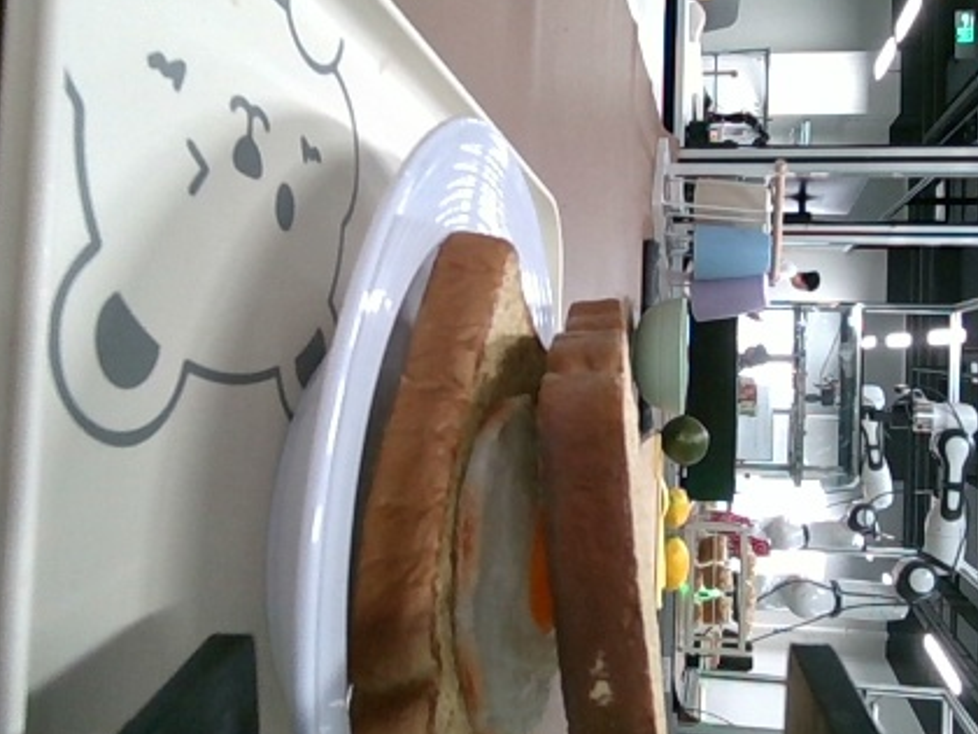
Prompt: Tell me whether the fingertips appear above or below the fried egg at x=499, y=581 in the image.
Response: The fingertips appear below the fried egg at x=499, y=581 in the image.

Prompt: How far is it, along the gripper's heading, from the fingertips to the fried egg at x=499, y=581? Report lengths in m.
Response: The forward distance from the fingertips along the tool axis to the fried egg at x=499, y=581 is 0.046 m.

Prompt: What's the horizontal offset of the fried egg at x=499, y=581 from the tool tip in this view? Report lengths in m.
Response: The TCP must translate sideways to align with the fried egg at x=499, y=581, by 0.007 m left.

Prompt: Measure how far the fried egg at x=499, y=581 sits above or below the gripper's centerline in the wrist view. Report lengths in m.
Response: From the hand camera's perspective, the fried egg at x=499, y=581 is offset from the gripper centerline by 0.004 m up.

